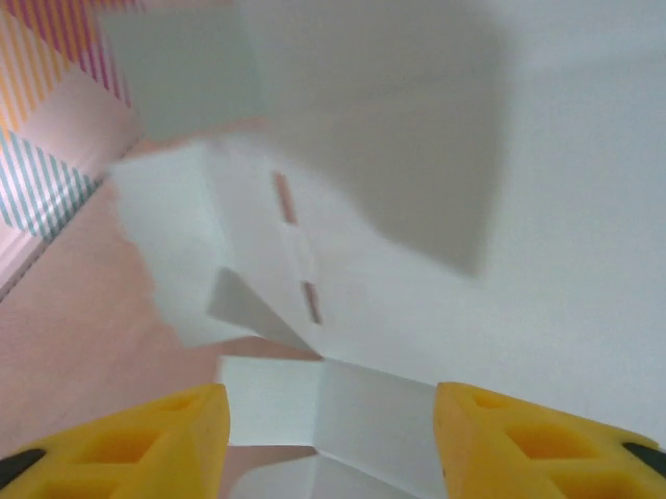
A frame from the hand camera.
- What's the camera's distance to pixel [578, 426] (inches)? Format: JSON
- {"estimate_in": 2.7}
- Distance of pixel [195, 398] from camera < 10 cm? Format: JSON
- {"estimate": true}
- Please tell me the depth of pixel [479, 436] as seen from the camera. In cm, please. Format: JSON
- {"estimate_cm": 6.8}
